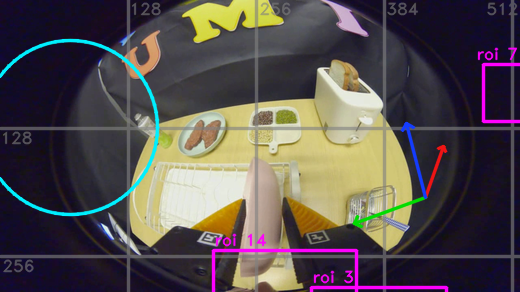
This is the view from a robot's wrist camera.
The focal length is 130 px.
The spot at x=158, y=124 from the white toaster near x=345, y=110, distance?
approx 916mm

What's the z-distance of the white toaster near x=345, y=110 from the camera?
225mm.

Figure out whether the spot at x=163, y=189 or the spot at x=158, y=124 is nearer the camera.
The spot at x=163, y=189 is closer to the camera.

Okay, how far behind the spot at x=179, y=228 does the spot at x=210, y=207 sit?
My estimate is 218mm.

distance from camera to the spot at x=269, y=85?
The spot at x=269, y=85 sits about 481mm away.

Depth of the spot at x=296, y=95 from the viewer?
Its depth is about 524mm.

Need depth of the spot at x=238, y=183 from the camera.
Maybe 310mm.

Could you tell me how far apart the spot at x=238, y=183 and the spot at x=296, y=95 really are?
The distance is about 477mm.

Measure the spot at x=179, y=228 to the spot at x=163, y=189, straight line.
Best guess: 393mm.

